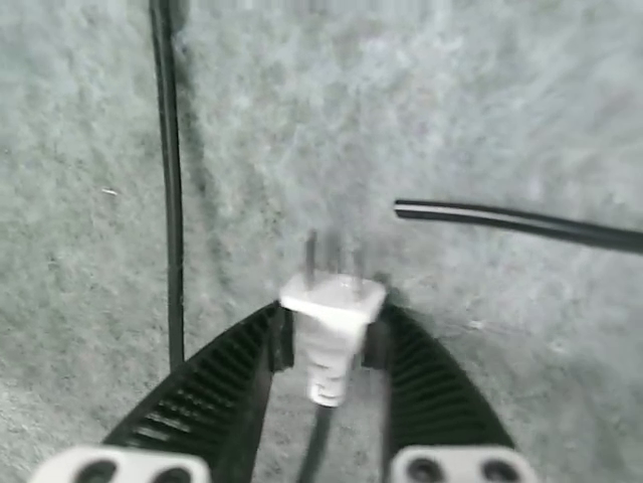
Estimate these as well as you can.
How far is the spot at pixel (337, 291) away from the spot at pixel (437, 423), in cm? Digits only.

4

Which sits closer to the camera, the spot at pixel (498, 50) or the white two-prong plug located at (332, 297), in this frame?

spot at pixel (498, 50)

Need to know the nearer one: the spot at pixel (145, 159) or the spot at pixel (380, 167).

spot at pixel (380, 167)

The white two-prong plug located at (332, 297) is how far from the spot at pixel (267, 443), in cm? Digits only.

9

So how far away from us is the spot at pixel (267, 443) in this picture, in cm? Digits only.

17

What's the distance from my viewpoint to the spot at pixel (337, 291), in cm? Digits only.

12

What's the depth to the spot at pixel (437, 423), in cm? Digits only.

8

